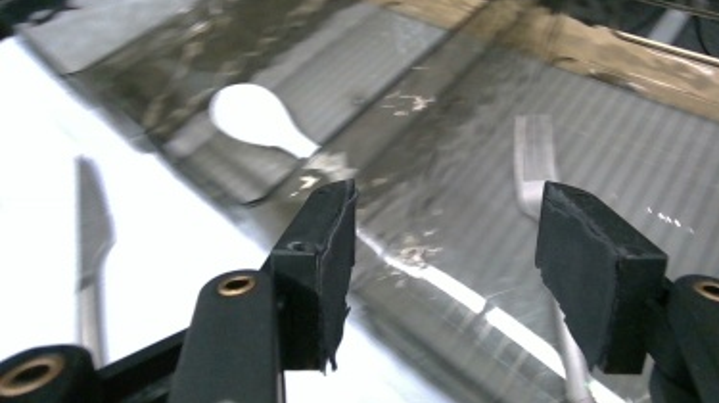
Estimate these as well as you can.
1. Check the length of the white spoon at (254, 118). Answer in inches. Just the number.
2.7
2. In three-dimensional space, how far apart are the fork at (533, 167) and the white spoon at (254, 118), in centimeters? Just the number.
19.8
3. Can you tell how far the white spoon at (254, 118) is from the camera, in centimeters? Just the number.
30.1
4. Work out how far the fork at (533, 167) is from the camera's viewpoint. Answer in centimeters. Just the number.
26.4
